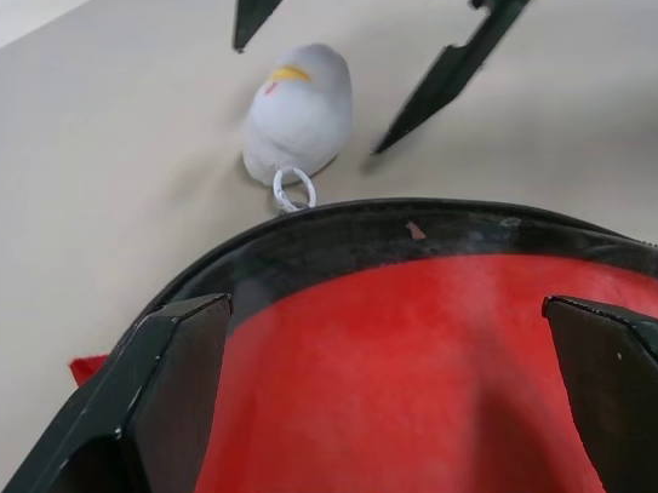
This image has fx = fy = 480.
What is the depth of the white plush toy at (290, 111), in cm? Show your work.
Actual size ≈ 4.5 cm
Endpoints: (259, 88), (340, 148)
Apparent size = √((340 - 259)² + (148 - 88)²) = 101 px
Depth = focal length × actual size / apparent size = 480 × 4.5 / 101 = 21.4 cm
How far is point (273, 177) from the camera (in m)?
0.220
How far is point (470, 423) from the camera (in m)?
0.115
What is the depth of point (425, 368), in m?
0.134
